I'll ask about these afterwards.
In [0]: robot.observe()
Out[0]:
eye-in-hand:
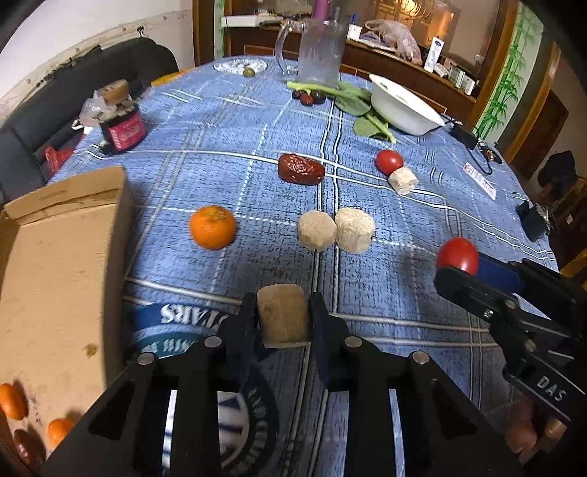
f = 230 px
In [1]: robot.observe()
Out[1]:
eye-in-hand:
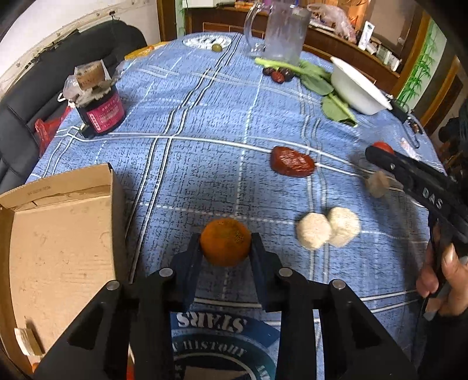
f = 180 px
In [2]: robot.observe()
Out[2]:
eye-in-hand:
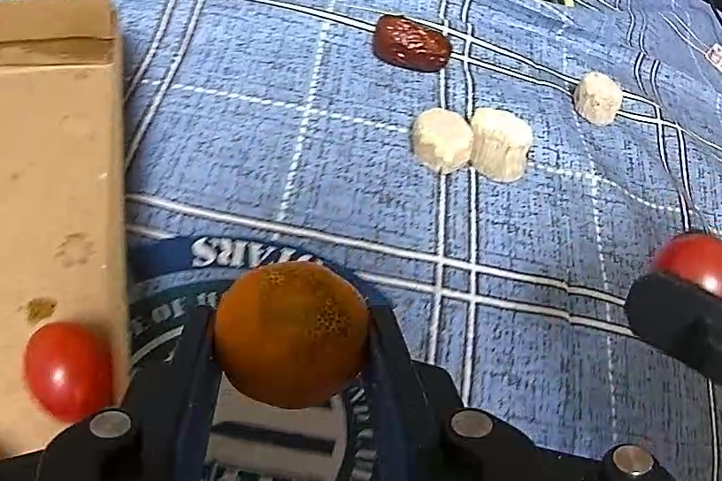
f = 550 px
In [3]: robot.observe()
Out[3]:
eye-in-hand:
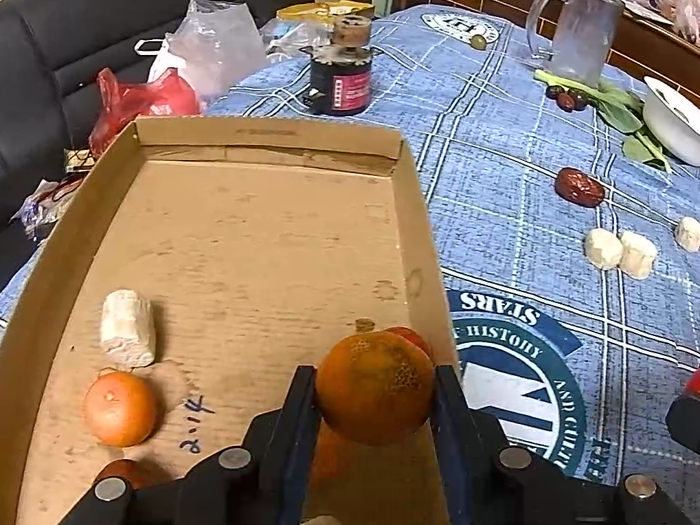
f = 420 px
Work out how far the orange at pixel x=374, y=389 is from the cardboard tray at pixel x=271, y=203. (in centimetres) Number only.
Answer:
19.8
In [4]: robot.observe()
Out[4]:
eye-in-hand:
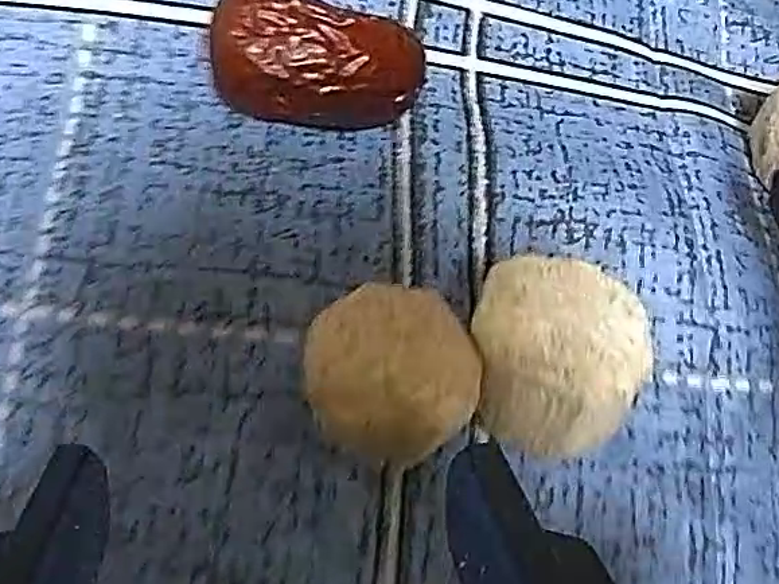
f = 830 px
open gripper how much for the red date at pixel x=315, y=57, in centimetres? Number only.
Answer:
2.5
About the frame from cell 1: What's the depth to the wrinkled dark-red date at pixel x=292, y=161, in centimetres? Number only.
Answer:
15.1
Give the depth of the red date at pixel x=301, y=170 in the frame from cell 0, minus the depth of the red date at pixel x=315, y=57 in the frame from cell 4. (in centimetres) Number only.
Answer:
3.7
